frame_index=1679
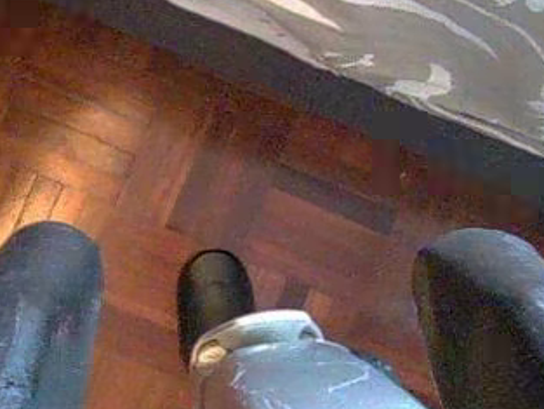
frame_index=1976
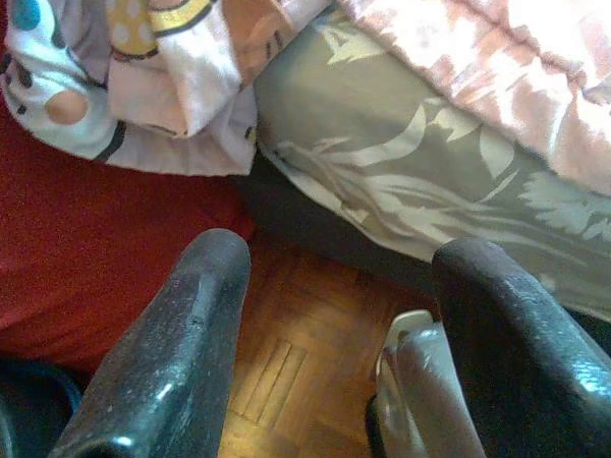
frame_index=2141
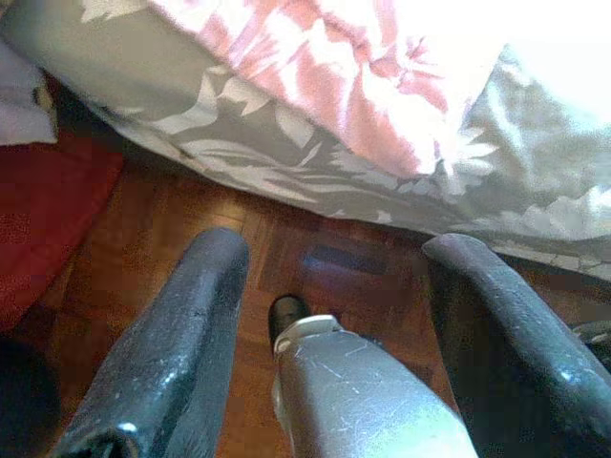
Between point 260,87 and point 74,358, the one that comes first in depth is point 260,87.
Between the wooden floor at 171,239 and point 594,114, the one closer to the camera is point 594,114.
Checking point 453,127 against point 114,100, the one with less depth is point 453,127.
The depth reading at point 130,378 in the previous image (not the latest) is 5.6 centimetres.
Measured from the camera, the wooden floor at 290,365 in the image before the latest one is 64.9 centimetres away.
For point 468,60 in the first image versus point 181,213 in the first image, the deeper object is point 181,213 in the first image.
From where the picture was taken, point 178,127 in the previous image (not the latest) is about 31.4 centimetres away.
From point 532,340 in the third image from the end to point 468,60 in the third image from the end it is 34.4 centimetres.
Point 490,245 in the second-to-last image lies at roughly 9.3 centimetres from the camera.
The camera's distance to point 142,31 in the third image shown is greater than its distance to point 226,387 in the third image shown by 15.9 centimetres.
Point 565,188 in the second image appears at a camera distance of 28.9 centimetres.
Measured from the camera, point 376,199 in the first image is 69.8 centimetres away.
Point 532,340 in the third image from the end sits 7.5 centimetres from the camera.
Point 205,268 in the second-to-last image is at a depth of 7.8 centimetres.
